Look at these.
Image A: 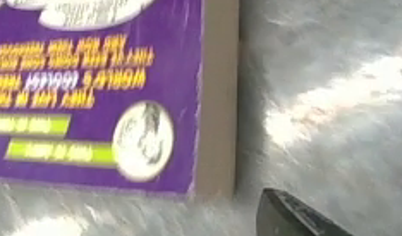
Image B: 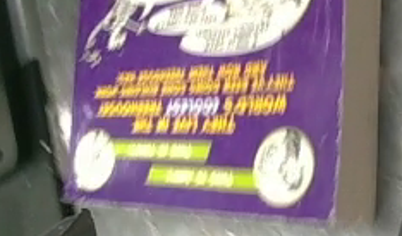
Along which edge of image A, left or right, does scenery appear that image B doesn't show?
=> right
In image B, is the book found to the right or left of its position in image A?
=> right
